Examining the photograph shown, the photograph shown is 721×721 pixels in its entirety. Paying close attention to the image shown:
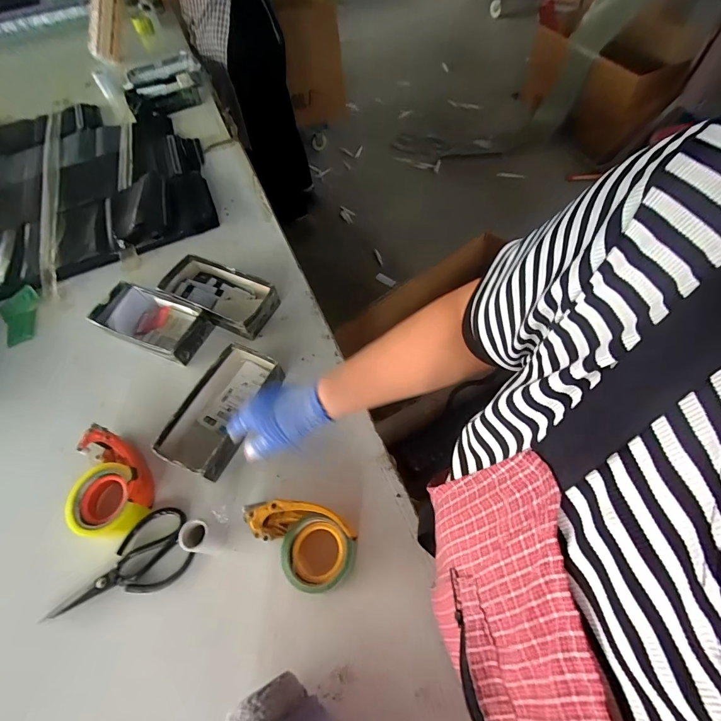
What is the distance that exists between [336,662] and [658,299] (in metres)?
0.53

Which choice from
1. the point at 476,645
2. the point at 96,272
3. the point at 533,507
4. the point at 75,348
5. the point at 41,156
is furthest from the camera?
the point at 41,156

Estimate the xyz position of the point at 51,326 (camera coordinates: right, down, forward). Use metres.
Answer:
(-0.666, -0.074, 0.806)

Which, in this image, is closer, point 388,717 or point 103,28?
point 388,717

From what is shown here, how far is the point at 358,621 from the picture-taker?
0.49 metres

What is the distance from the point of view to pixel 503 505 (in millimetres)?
233

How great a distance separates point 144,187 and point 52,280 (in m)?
0.32

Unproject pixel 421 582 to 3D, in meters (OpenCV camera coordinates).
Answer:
(0.084, 0.302, 0.508)

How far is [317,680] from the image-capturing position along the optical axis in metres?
0.46

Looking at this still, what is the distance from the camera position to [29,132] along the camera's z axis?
1186 millimetres

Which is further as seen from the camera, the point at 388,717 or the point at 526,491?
the point at 388,717

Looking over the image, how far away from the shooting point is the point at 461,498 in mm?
268

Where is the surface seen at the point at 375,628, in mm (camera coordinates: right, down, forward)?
(20, 350, 488)

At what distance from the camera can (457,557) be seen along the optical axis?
0.27 m

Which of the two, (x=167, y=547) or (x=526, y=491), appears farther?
(x=167, y=547)

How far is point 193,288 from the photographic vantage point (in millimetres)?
787

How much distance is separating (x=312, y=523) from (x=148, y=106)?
1.41 meters

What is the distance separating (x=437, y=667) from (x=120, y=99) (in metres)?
1.86

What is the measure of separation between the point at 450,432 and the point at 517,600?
2.805 feet

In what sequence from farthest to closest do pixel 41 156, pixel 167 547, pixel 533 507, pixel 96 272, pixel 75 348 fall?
pixel 41 156, pixel 96 272, pixel 75 348, pixel 167 547, pixel 533 507

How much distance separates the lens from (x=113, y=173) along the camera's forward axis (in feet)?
3.35

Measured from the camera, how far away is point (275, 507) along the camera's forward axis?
0.52 meters

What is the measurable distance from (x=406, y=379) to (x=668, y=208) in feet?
0.99
